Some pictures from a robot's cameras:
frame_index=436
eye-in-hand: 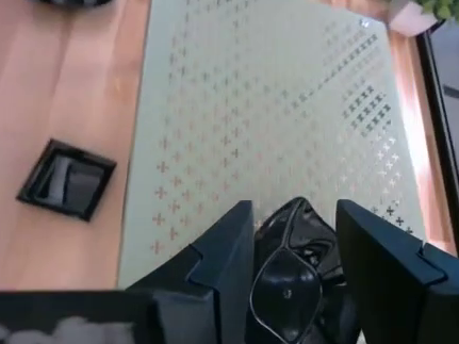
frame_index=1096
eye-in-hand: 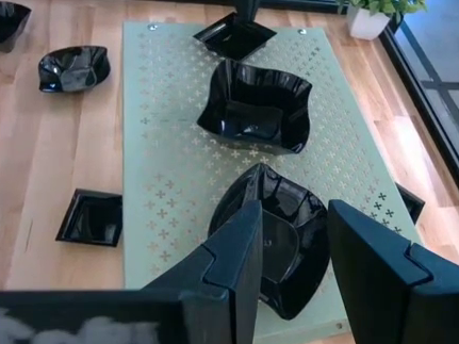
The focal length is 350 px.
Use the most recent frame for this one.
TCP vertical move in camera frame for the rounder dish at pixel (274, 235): down
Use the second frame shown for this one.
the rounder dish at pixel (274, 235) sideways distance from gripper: 0.7 centimeters left
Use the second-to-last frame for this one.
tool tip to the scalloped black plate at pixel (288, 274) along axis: 6.7 centimeters
